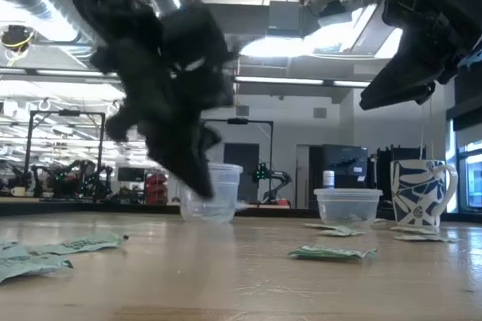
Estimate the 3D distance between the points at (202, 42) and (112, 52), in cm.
10.3
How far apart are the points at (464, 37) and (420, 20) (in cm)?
10.7
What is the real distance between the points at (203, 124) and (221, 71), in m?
0.095
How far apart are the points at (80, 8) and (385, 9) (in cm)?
34.4
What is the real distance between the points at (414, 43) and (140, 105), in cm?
26.4
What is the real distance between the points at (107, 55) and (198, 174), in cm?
17.9
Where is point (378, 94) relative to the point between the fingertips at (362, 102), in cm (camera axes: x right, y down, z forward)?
1.0, -0.4, -2.2
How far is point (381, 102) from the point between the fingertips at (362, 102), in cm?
2.5
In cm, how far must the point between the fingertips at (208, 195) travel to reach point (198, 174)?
2.6
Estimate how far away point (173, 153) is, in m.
0.360
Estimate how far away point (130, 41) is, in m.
0.371
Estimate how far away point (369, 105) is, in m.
0.374
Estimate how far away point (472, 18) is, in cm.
25.9
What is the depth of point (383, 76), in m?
0.339
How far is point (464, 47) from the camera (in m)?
0.269
